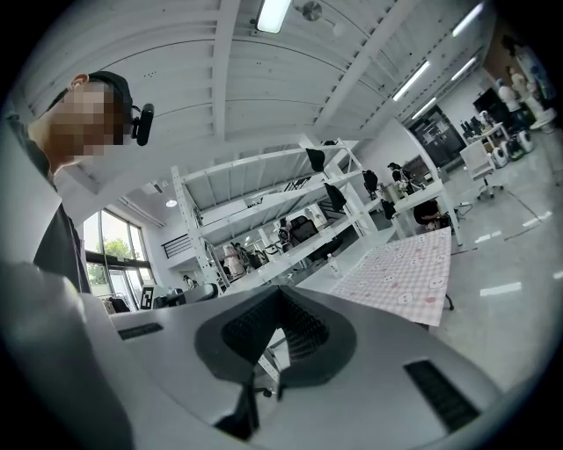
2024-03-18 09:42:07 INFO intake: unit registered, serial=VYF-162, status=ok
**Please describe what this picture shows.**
A tilted fisheye view shows a bright workshop-like room with white shelves, a table with a pink and white checked cover, and a person with a blurred face wearing a cap on the left, with a grey gripper device in the foreground.

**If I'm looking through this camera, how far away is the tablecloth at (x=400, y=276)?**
~0.55 meters

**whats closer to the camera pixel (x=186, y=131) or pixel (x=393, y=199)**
Pixel (x=186, y=131)

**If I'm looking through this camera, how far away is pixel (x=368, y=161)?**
~4.07 meters

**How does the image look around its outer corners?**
The corners are dark because of the round fisheye view.

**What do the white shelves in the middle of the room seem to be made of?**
Painted metal

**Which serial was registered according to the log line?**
The registered serial is VYF-162.

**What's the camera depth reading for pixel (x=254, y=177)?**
~1.32 meters

